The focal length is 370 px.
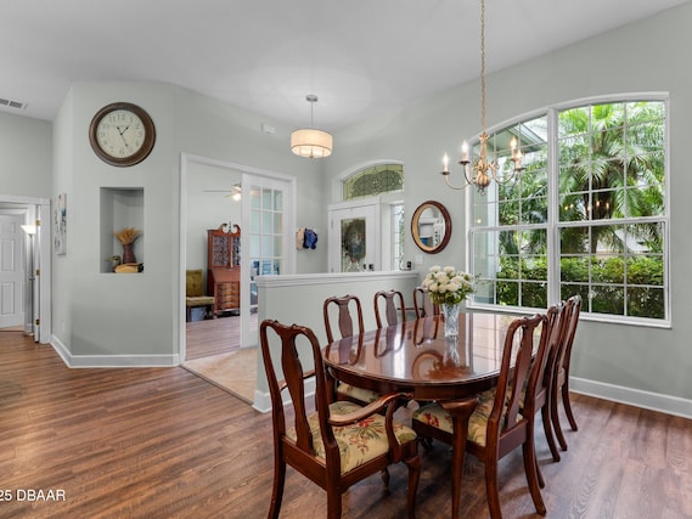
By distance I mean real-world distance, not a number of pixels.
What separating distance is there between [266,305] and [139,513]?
58.2 inches

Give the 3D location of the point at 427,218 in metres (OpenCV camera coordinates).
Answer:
(1.00, -0.50, 4.52)

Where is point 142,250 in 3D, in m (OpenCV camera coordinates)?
(-2.47, -0.10, 4.62)

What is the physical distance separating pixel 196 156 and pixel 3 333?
15.1ft

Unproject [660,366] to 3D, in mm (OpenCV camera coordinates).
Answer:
(2547, 864, 2943)

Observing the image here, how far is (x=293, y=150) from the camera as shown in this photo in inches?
163

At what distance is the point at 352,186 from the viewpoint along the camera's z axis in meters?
5.78

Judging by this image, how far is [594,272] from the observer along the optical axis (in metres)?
3.37

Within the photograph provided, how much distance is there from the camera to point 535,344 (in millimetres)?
2264

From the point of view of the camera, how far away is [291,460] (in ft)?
5.50

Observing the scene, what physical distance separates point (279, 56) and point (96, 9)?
1.49 m

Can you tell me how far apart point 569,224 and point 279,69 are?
332 cm

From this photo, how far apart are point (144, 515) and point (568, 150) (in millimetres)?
4221

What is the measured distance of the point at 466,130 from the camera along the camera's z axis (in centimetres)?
416

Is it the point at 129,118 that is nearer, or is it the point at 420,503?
the point at 420,503

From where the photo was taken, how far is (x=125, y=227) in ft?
15.7

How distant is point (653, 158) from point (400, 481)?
3245mm

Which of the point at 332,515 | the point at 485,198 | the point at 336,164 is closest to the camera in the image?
the point at 332,515

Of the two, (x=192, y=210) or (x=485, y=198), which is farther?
(x=192, y=210)

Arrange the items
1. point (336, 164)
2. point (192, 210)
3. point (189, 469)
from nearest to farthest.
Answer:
point (189, 469), point (336, 164), point (192, 210)

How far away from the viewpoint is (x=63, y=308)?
4.72 m

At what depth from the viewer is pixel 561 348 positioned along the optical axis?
2259 mm

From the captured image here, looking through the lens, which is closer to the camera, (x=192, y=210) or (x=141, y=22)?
(x=141, y=22)
